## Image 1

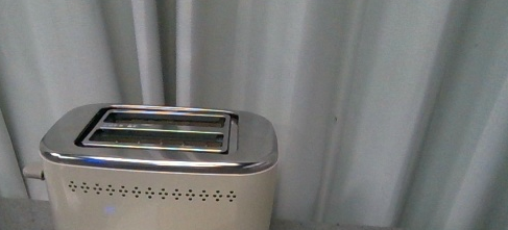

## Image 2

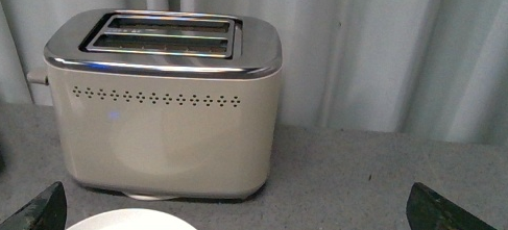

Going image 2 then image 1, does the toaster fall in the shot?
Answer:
yes
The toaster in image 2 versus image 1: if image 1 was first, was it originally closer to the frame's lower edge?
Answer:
yes
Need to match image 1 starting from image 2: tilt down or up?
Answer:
up
